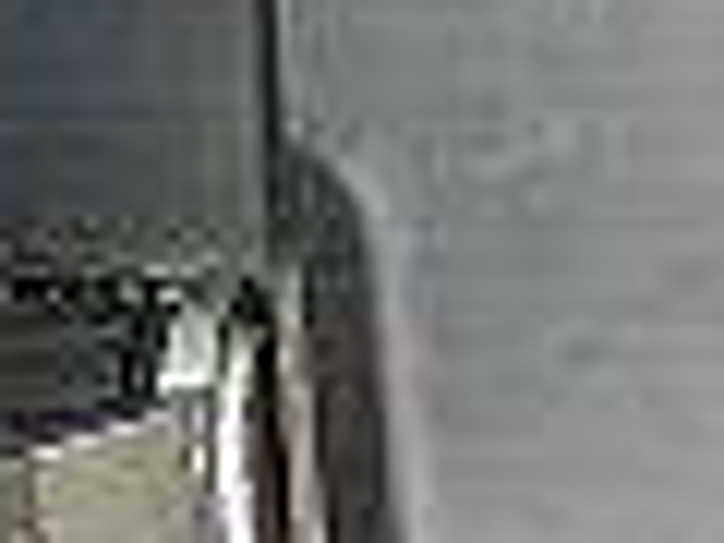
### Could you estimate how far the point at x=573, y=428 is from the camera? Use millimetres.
421 millimeters

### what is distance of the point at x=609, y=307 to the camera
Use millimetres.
423 millimeters

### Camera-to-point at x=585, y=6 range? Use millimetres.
429 millimeters

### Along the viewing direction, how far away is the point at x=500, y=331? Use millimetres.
424 millimeters

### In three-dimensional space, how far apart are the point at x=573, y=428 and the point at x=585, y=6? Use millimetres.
155 millimeters

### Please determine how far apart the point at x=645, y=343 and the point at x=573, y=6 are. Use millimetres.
126 millimeters

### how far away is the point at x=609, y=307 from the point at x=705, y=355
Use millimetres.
35 millimeters

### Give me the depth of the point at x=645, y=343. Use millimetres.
422 millimeters

